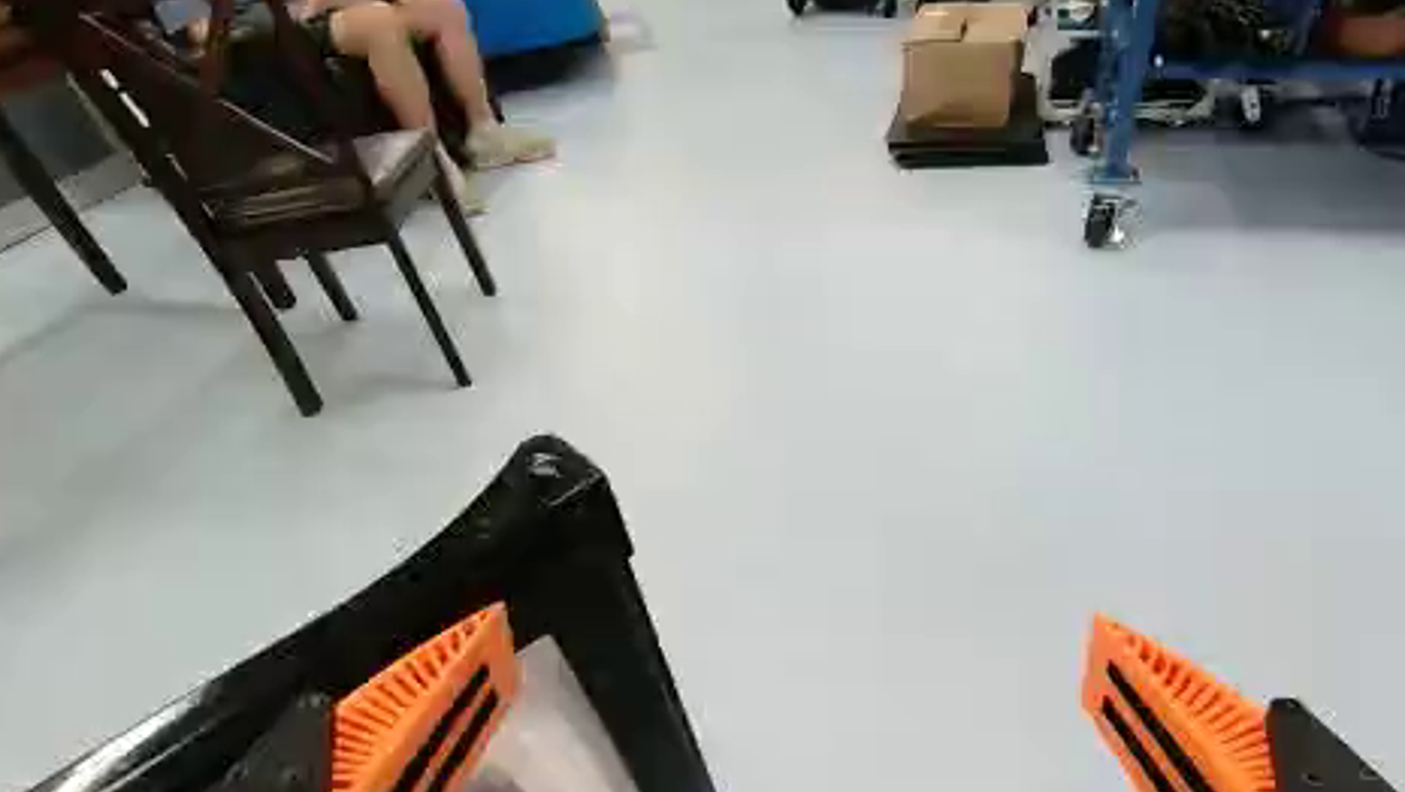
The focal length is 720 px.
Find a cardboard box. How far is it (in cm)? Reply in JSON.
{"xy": [965, 46], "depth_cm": 231.4}
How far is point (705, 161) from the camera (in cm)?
258.9
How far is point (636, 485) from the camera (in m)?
1.378
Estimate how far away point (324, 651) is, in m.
0.163
